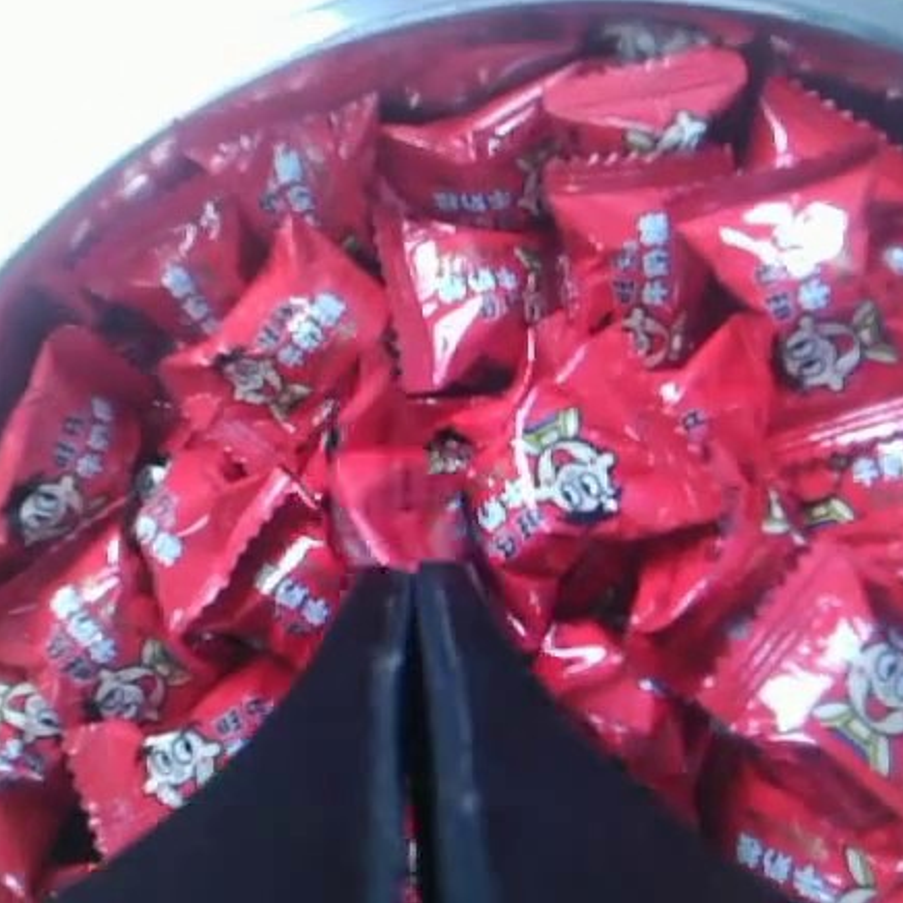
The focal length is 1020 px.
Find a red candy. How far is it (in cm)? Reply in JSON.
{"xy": [655, 106], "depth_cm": 15.5}
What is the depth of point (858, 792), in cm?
12.7
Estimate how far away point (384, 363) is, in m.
0.160
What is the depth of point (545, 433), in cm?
14.4
